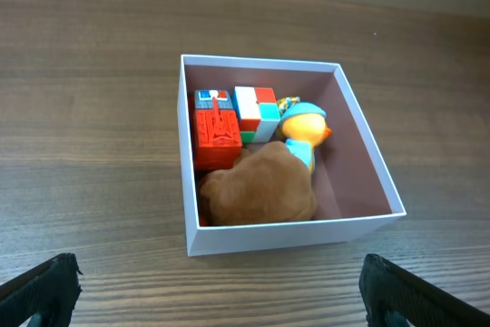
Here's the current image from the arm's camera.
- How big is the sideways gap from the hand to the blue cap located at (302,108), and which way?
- 9 centimetres right
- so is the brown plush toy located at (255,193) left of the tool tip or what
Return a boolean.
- false
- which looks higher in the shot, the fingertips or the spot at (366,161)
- the spot at (366,161)
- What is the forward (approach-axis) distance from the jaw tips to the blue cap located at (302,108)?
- 26 centimetres
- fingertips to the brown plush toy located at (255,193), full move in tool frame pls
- 3 centimetres right, 6 centimetres down and 15 centimetres forward
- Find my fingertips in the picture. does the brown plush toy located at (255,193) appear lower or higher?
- higher
